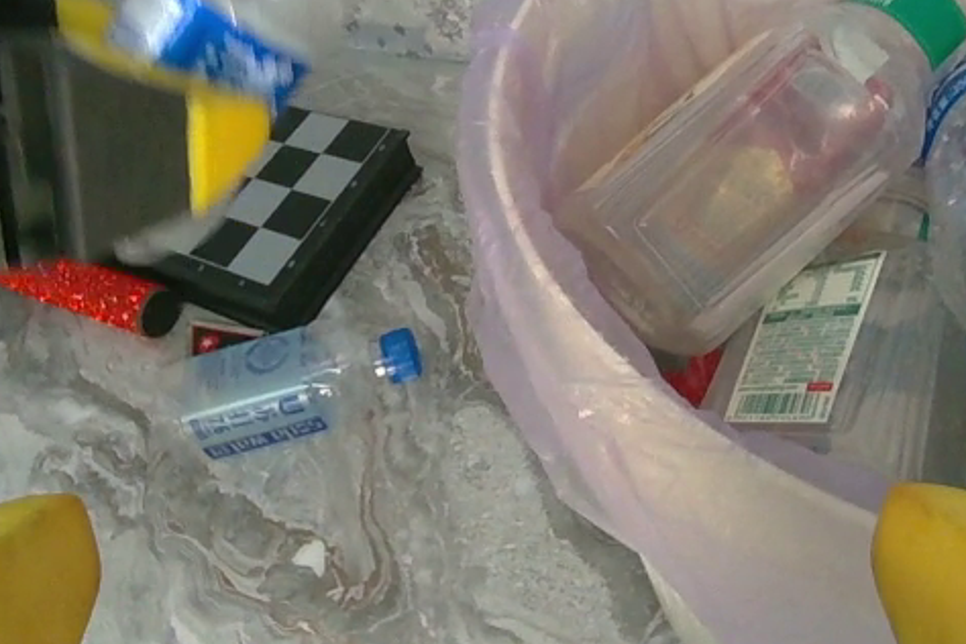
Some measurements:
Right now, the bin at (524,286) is 8.3 cm from the gripper tips.
